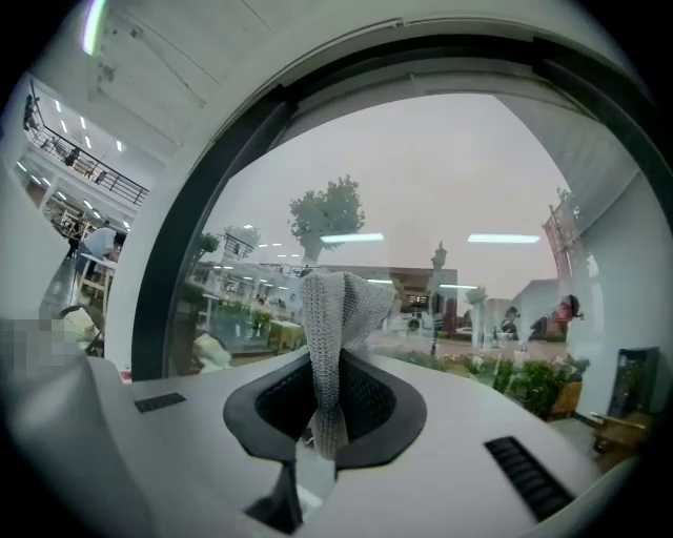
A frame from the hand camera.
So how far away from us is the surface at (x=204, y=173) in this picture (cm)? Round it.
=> 48 cm.
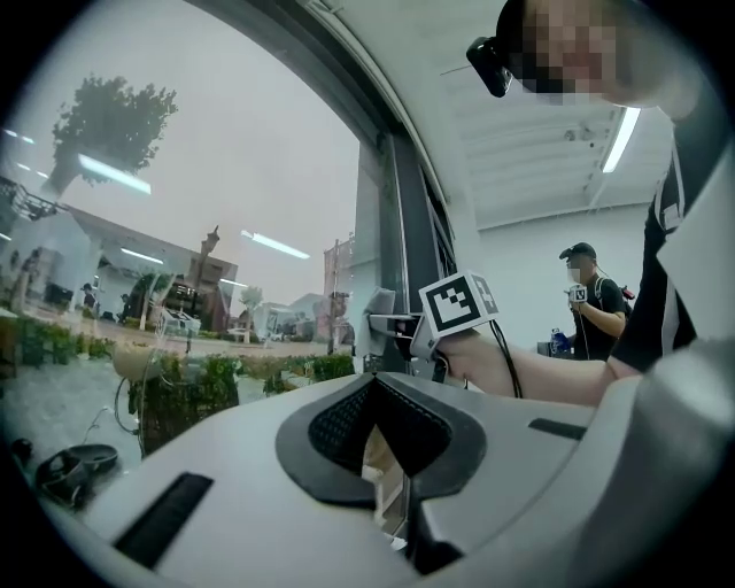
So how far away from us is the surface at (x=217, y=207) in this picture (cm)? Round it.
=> 33 cm.
